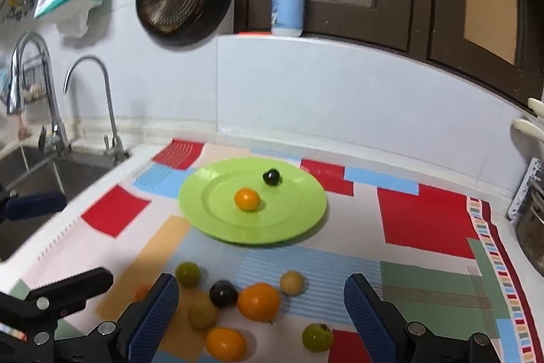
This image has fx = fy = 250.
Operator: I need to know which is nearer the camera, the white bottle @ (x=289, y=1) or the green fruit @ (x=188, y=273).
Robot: the green fruit
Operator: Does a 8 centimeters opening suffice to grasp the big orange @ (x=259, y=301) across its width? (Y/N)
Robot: Y
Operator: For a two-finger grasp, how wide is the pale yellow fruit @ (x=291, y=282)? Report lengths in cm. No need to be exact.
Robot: 3 centimeters
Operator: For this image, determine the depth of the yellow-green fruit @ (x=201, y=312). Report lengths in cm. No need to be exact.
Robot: 21 centimeters
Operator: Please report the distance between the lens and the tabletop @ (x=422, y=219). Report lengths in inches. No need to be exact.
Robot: 15 inches
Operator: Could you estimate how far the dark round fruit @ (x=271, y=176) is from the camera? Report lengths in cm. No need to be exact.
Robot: 41 centimeters
